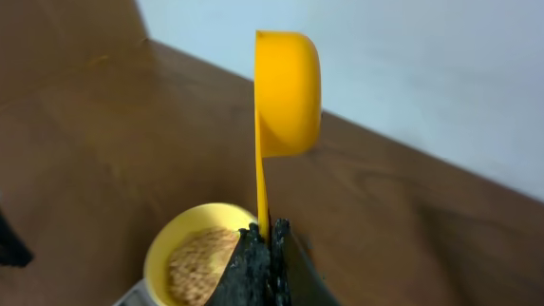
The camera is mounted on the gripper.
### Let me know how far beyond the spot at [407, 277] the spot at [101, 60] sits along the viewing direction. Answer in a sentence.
I'd say 20.0 in.

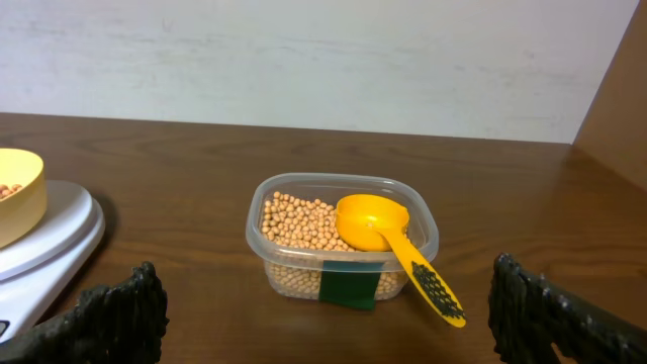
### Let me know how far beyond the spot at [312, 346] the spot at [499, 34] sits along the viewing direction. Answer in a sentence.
I'd say 12.3 in.

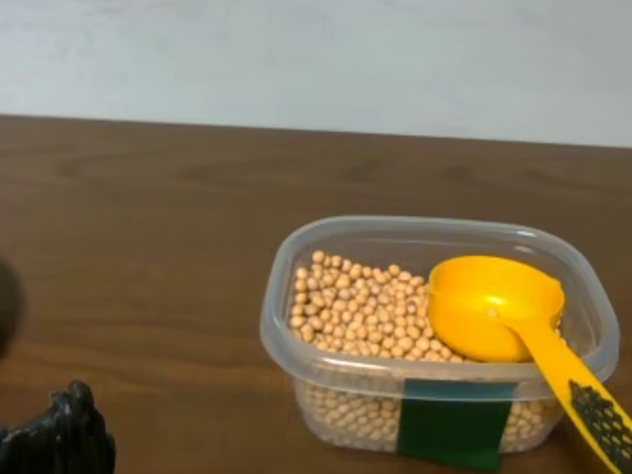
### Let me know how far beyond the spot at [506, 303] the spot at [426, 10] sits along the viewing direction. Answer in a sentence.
I'd say 11.2 in.

